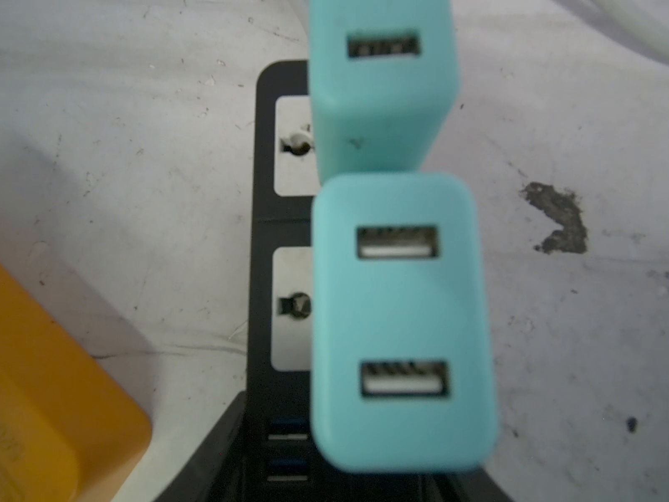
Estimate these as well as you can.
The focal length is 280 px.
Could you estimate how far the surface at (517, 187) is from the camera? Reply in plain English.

Seen from the camera, the surface at (517, 187) lies at a depth of 0.121 m.

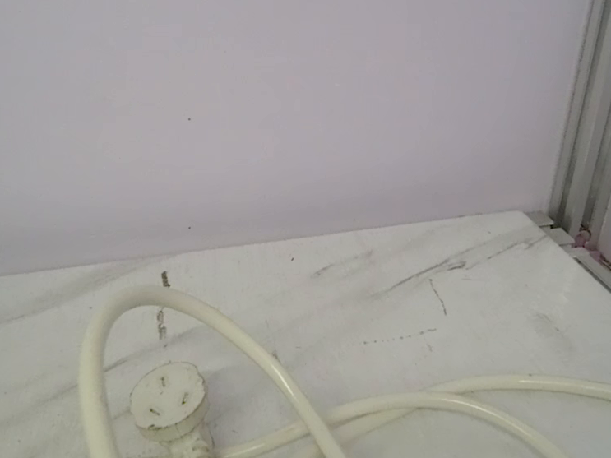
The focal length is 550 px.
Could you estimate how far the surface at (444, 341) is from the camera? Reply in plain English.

Seen from the camera, the surface at (444, 341) lies at a depth of 0.314 m.

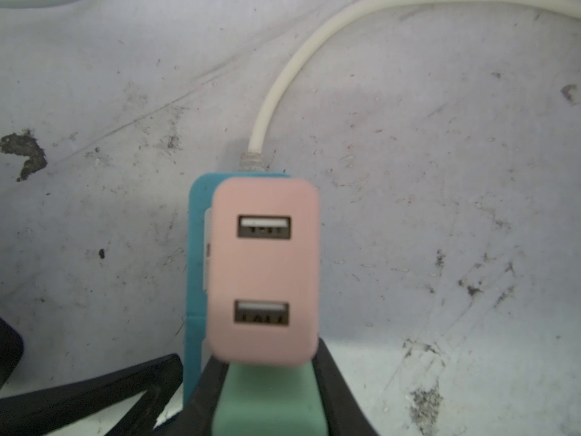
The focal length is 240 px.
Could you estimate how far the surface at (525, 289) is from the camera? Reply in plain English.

Seen from the camera, the surface at (525, 289) lies at a depth of 0.136 m.

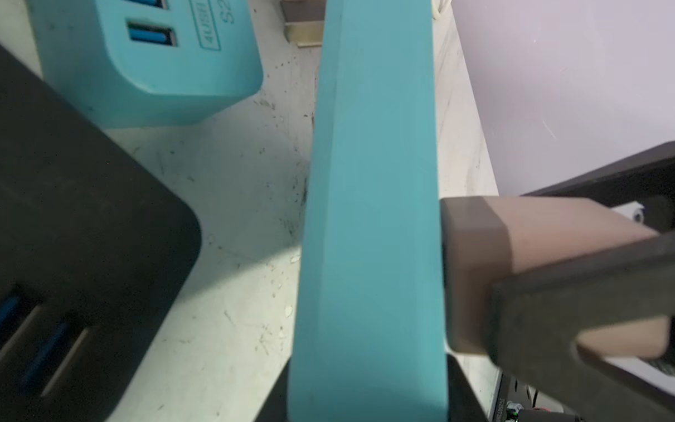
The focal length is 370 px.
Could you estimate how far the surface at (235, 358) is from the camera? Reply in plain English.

Seen from the camera, the surface at (235, 358) lies at a depth of 0.141 m.

